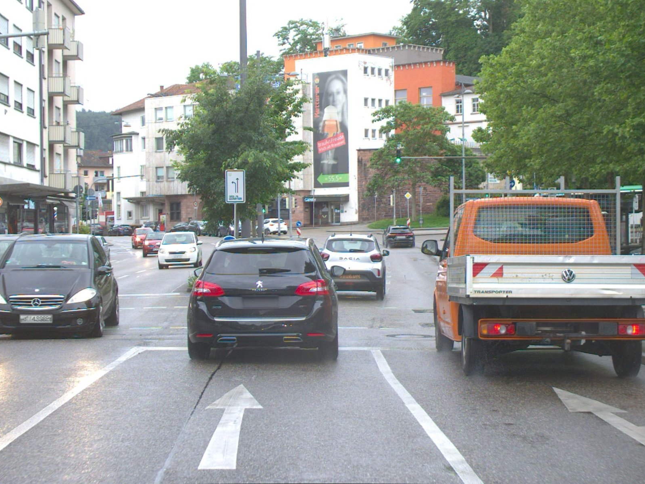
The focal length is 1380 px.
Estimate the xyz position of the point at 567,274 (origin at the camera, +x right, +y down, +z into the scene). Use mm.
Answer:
(2306, 301, 13036)

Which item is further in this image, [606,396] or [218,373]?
[218,373]

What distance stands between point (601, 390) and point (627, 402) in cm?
79

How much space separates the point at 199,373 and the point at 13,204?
5385cm

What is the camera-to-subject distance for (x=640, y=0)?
120ft

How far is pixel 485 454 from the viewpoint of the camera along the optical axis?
361 inches

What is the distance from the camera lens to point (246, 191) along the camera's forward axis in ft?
115

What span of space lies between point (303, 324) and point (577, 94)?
33.5m

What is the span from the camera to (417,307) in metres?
28.9

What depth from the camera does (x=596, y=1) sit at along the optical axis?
157 feet

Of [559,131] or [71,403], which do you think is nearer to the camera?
[71,403]

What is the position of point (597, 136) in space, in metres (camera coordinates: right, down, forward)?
(10.59, -4.06, 53.42)

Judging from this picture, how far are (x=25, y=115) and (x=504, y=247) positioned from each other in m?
58.8

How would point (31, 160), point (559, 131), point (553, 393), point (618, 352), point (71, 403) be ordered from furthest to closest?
1. point (31, 160)
2. point (559, 131)
3. point (618, 352)
4. point (553, 393)
5. point (71, 403)

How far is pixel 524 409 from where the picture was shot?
11793 mm

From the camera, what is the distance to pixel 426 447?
9.63m

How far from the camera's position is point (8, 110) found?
66627 mm

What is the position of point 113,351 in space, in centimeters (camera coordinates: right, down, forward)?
(-268, 141, 1775)

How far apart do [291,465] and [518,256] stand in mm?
6855

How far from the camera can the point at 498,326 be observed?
13.2m

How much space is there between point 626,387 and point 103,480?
668 centimetres

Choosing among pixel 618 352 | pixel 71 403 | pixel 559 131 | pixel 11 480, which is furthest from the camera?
pixel 559 131

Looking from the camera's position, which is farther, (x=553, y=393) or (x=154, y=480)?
(x=553, y=393)
